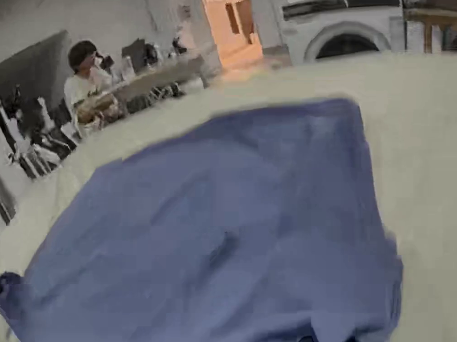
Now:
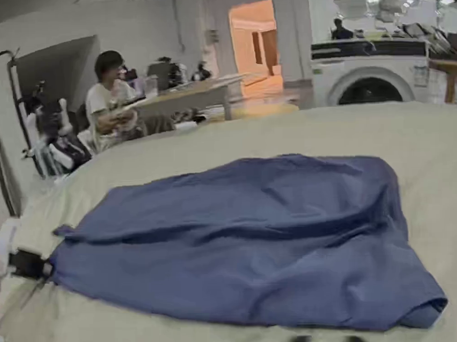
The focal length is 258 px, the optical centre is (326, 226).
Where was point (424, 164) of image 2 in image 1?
[394, 103]
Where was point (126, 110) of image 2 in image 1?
[104, 95]
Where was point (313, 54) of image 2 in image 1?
[285, 15]
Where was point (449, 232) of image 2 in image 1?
[414, 159]
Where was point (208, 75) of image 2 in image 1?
[183, 50]
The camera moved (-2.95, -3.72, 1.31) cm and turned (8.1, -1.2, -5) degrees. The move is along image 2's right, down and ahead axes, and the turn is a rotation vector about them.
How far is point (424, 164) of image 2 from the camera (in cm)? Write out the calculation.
In image 1: (394, 103)
Lens distortion: too large to triangulate
Depth ≈ 44.3 cm
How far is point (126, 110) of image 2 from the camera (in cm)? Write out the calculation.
In image 1: (104, 95)
Lens distortion: too large to triangulate
Depth ≈ 107.7 cm
